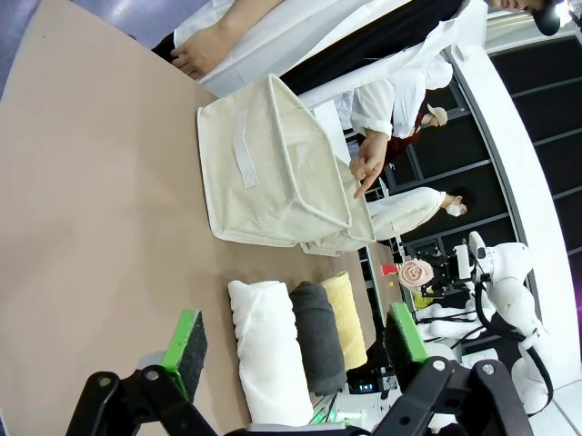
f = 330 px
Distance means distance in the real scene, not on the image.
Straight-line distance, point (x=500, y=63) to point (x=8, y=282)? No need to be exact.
4834 mm.
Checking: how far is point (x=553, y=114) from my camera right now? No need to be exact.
3046 mm.
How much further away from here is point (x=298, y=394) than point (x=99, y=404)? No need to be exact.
315 mm.
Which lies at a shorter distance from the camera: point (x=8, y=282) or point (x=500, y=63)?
Point (x=8, y=282).
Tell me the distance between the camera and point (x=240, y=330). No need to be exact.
405 mm.
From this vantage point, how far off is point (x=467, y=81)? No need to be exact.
3528 mm.
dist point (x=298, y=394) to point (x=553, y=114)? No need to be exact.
4545 mm.
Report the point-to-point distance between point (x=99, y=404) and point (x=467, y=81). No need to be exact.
4574 mm.
